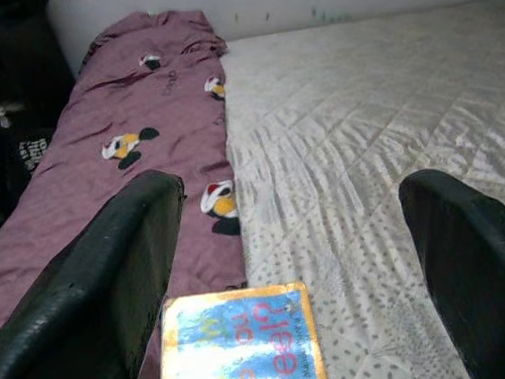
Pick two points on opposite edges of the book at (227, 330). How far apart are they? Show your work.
Physical size ≈ 18.6 cm
Edge pixels: (161, 330), (315, 330)
Size in pixels = 315 − 161 = 154 px
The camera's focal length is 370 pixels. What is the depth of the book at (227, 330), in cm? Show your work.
Distance from the camera = focal length × physical size ÷ size in pixels = 370 × 18.6 ÷ 154 = 44.7 cm
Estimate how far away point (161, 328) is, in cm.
44.6
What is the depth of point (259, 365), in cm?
42.0
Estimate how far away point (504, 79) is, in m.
0.933
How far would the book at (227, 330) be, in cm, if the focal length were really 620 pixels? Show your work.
Distance from the camera = focal length × physical size ÷ size in pixels = 620 × 18.6 ÷ 154 = 74.9 cm
